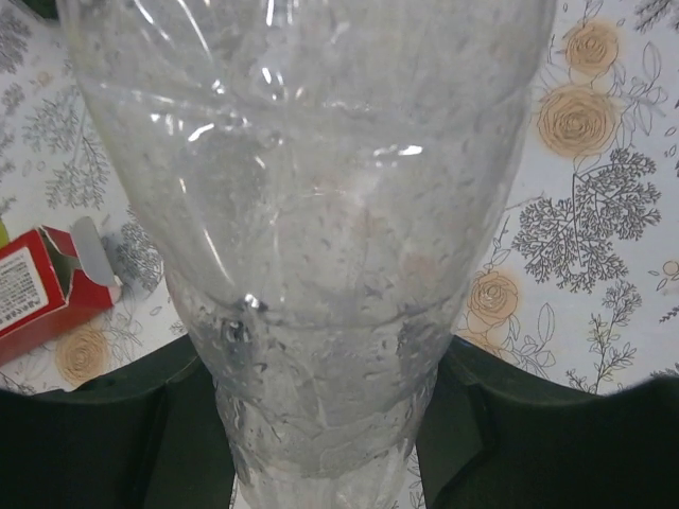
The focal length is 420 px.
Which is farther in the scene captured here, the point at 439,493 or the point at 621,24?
the point at 621,24

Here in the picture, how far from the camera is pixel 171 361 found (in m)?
0.087

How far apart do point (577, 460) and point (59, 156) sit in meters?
0.325

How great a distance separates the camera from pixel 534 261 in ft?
0.732

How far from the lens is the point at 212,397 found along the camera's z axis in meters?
0.094

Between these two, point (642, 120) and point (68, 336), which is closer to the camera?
point (642, 120)

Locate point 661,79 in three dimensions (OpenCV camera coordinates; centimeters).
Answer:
(17.5, -9.5, 21.8)

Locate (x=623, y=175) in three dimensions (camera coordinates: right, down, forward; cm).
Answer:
(15.5, -4.4, 21.8)

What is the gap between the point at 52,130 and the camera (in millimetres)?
279

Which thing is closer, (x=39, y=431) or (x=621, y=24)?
(x=39, y=431)

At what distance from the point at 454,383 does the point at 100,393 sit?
0.065 m

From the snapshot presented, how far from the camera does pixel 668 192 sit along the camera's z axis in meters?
0.214

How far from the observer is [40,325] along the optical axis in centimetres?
23.8

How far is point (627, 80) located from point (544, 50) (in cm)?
4.6

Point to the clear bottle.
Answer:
(318, 233)

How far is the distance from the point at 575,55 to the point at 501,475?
242 mm

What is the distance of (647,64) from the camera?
0.722ft

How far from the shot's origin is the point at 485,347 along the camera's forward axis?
8.82 inches
